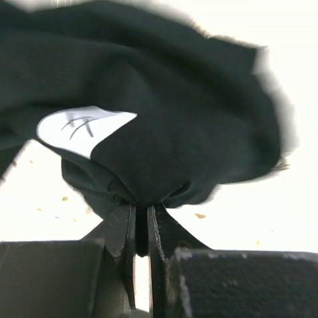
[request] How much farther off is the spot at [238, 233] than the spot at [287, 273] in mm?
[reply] Around 317 millimetres
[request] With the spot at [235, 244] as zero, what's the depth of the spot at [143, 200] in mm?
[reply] Around -233 millimetres
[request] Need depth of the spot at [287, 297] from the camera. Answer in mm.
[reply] Around 30 millimetres
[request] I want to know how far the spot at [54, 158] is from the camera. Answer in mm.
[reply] Around 361 millimetres
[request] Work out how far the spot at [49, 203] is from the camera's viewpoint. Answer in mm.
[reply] Around 394 millimetres
